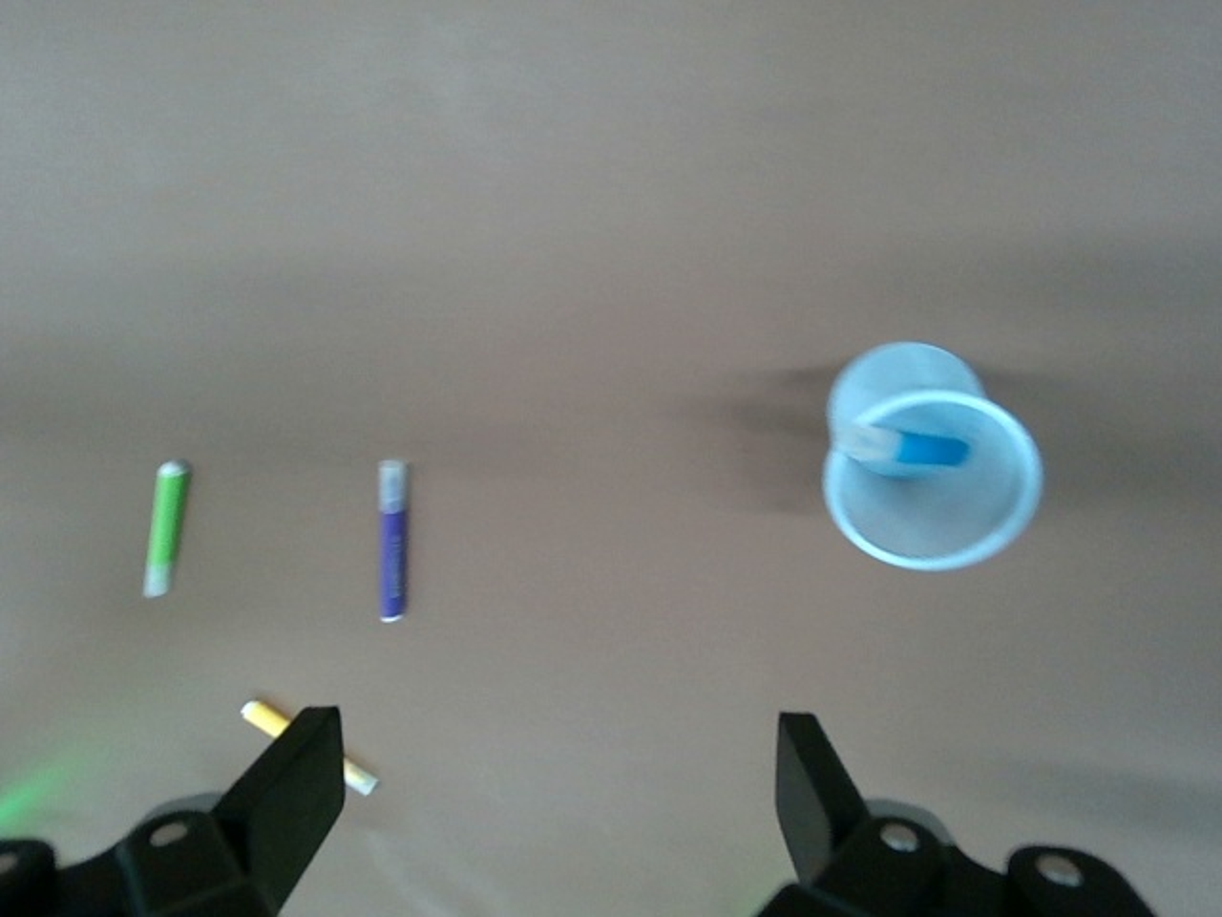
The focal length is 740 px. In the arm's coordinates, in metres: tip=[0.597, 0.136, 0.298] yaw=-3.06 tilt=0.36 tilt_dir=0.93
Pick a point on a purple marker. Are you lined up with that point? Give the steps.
Purple marker: at (392, 472)
Spot straight below the gripper: (715, 375)
Offset right in the picture ≈ -0.218 m
Offset up in the picture ≈ -0.078 m
Picture right, in the arm's axes = (cos(yaw), sin(yaw)) = (cos(-3.06), sin(-3.06)) = (-0.997, -0.082)
Picture up, in the arm's axes = (-sin(yaw), cos(yaw)) = (0.082, -0.997)
Move = offset right × picture right + offset up × picture up = -0.218 × (-0.997, -0.082) + (-0.078) × (0.082, -0.997) = (0.211, 0.096) m
Target = tip + move = (0.597, 0.136) + (0.211, 0.096) = (0.808, 0.232) m
Length of the move = √(0.211² + 0.096²) = 0.232 m
Lined up (within 0.02 m)? 0.232 ≥ 0.02, so no
